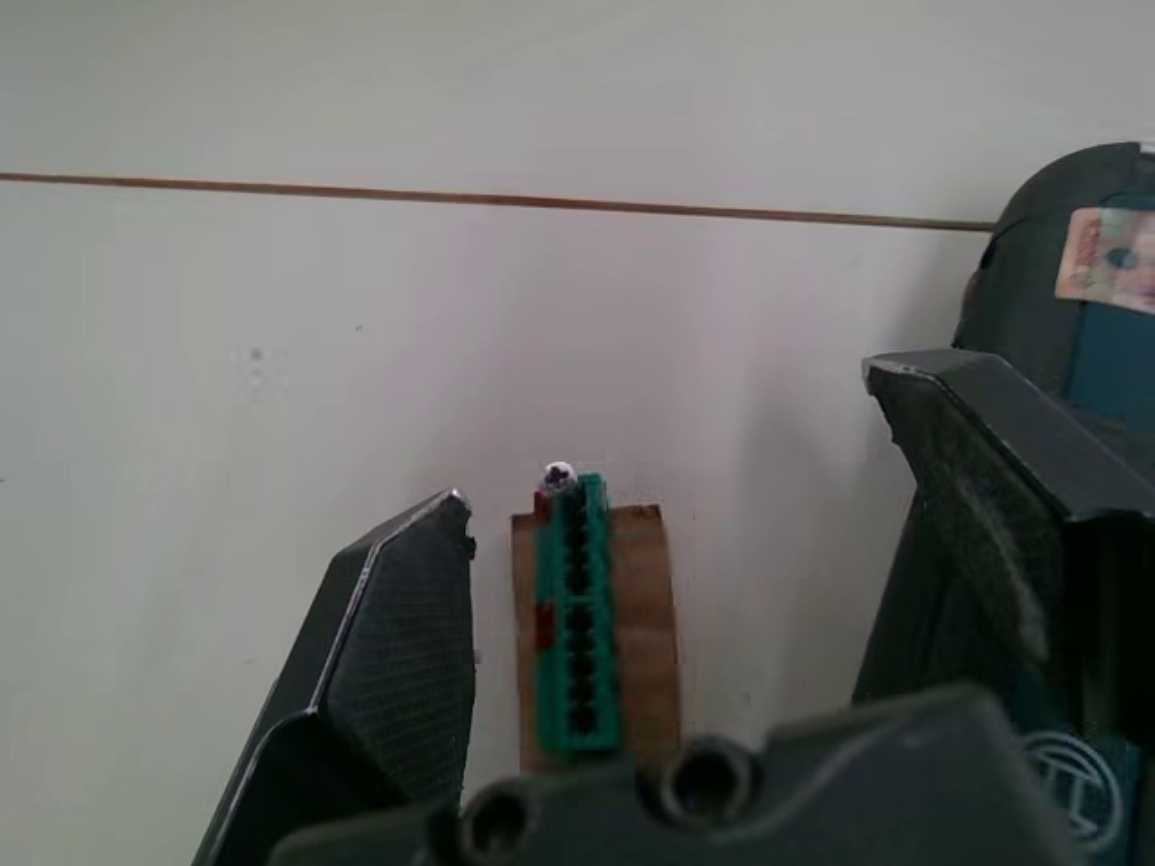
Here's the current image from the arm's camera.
the green terminal block longest visible dimension = 35 mm.
the green terminal block depth estimate = 97 mm.
